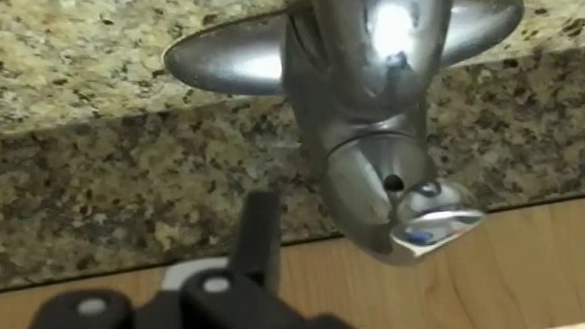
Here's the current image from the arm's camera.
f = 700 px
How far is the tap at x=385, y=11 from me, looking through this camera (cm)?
Approximately 17.2 centimetres.
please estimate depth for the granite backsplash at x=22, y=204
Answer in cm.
34.9 centimetres.
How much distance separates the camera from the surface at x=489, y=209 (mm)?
About 326 millimetres.
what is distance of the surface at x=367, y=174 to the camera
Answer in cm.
Roughly 25.9 centimetres from the viewpoint.
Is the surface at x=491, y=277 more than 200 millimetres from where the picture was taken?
yes
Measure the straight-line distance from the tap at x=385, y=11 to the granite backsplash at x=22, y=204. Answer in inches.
Around 9.4 inches, point to point.
